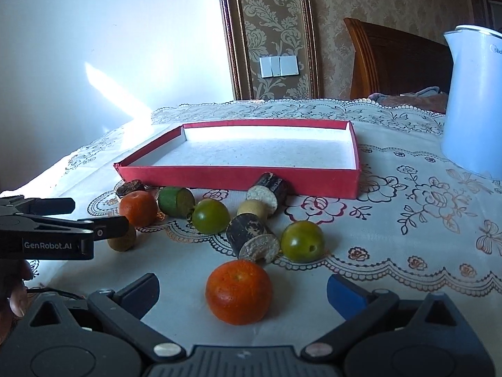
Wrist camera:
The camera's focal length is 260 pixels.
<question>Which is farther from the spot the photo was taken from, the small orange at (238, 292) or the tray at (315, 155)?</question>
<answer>The tray is deeper.</answer>
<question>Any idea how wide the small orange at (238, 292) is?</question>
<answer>Approximately 4.1 centimetres.</answer>
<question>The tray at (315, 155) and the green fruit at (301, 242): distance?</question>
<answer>My estimate is 20.8 centimetres.</answer>
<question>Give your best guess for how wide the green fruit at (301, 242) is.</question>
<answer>Close to 3.3 centimetres.</answer>
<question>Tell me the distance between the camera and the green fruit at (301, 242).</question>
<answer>I'd say 18.4 centimetres.</answer>
